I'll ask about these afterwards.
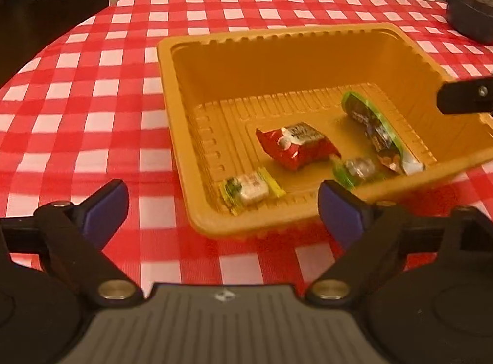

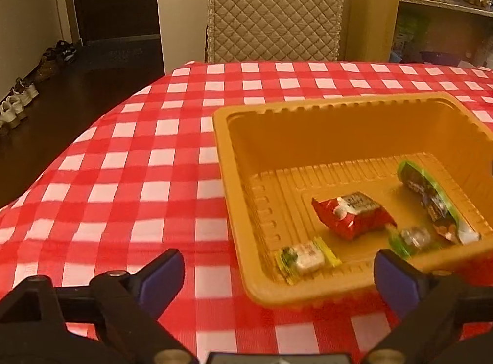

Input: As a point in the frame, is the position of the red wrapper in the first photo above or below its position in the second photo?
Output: above
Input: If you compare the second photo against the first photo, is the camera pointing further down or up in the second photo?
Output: up
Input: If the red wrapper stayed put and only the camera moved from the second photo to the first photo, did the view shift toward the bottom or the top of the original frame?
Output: the bottom
